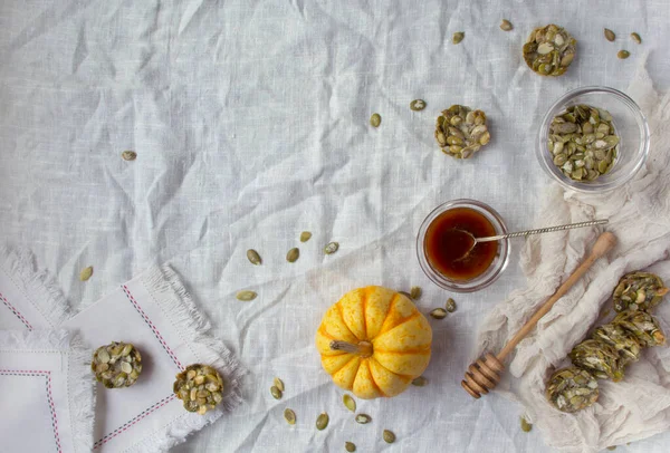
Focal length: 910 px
Question: What's the distance to the glass jar of pumpkin seeds near (593, 140) from the camera position?
Options: 319.5 cm | 30.9 cm | 67.3 cm | 146.6 cm
Answer: 67.3 cm

Question: What's the distance to the wooden honey dipper from the camera position?
Options: 33.5 cm | 67.1 cm | 16.7 cm | 134.4 cm
Answer: 67.1 cm

Question: What's the distance to the small orange pumpkin from the camera position?
Options: 34.4 cm | 123.4 cm | 65.1 cm | 18.1 cm
Answer: 65.1 cm

Question: What's the distance to the metal spoon in honey near (523, 233) from the camera position?
Options: 134.0 cm | 66.2 cm
Answer: 66.2 cm

